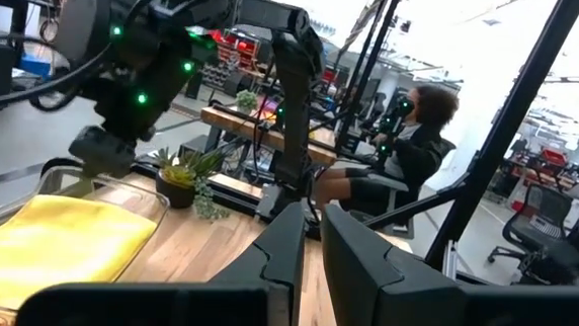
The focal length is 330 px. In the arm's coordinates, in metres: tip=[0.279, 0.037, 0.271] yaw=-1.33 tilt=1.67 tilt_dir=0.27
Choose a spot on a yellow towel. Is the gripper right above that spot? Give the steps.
Yellow towel: at (70, 240)
Going straight down, the gripper lands: below the image
Gap right in the image ≈ -0.217 m
Gap up in the image ≈ 0.262 m
Image right, in the arm's axes = (cos(yaw), sin(yaw)) = (cos(-1.33), sin(-1.33)) = (0.238, -0.971)
Image up, in the arm's axes = (-sin(yaw), cos(yaw)) = (0.971, 0.238)
Move = gap right × image right + gap up × image up = -0.217 × (0.238, -0.971) + 0.262 × (0.971, 0.238) = (0.203, 0.273) m
Target = tip + move = (0.279, 0.037) + (0.203, 0.273) = (0.482, 0.310) m
Distance to move = √(0.203² + 0.273²) = 0.340 m
Lined up (within 0.02 m)? 0.340 ≥ 0.02, so no
